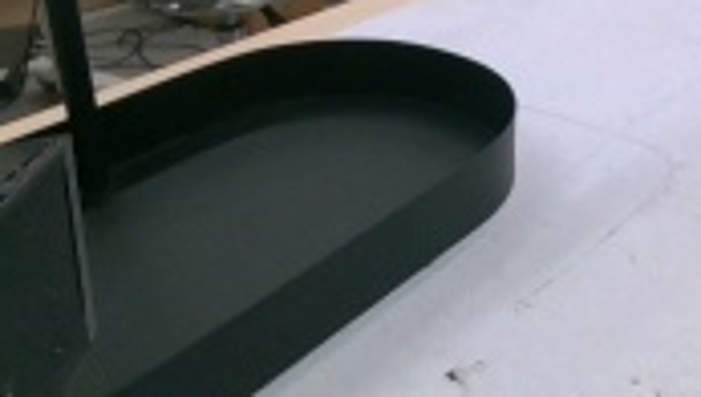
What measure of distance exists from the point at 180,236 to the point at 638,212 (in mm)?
171

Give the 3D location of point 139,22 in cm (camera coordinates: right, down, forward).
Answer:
(-61.8, -52.6, 261.6)

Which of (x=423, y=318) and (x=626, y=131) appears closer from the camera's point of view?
(x=423, y=318)

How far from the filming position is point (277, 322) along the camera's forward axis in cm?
25.4

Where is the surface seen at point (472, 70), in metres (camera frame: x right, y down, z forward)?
(0.055, -0.058, 0.389)

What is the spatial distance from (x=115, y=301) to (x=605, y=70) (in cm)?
27.5

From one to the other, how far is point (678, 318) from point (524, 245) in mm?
62

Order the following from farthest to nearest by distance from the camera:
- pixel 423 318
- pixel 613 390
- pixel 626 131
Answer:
pixel 626 131
pixel 423 318
pixel 613 390

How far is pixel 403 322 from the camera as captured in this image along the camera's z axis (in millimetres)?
281

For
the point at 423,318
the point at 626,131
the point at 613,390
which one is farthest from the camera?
the point at 626,131

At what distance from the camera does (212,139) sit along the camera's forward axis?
39.9 cm

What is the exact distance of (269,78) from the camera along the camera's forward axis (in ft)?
1.387

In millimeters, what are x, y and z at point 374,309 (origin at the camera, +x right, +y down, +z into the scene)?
(9, 35, 287)

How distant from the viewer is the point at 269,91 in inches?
16.70

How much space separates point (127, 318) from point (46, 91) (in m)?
1.998

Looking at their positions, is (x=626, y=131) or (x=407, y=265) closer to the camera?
(x=407, y=265)

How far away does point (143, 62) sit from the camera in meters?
2.313

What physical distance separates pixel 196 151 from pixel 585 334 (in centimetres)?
19.5

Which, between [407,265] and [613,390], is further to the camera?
[407,265]

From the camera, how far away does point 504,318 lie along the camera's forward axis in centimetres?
27.8

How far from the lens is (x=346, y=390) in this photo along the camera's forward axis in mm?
255

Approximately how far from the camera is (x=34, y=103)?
2.101 meters

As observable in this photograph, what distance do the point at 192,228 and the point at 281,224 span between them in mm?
34
